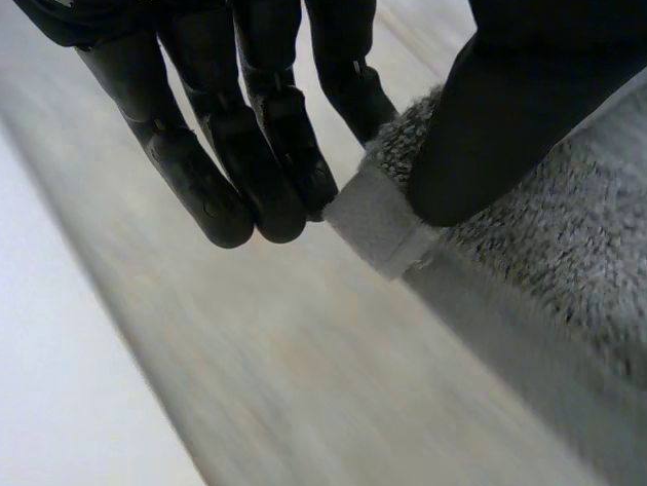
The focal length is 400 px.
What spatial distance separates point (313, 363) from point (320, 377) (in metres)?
0.020

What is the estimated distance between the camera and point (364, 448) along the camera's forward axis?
0.490m

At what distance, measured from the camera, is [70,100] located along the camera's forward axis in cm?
62.4

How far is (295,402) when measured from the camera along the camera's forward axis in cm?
50.8

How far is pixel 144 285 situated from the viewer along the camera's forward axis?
1.828 ft

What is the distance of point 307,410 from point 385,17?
556 mm

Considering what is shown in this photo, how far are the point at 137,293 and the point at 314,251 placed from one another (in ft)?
0.835

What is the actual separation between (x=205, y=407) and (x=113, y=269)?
0.765 ft

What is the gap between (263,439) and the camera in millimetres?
501

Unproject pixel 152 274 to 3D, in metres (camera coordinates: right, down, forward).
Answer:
(-0.237, 0.044, 0.558)

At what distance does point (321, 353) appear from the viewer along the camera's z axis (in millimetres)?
515

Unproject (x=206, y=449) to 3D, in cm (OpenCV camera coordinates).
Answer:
(-14.8, 26.2, 50.5)

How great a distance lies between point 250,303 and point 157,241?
0.527 ft

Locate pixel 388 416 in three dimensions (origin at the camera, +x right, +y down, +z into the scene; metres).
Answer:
(0.080, 0.214, 0.492)

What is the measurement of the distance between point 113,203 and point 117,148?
0.085 m

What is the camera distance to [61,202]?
598mm

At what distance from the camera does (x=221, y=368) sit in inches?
20.62

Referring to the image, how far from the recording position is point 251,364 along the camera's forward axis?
0.520 m
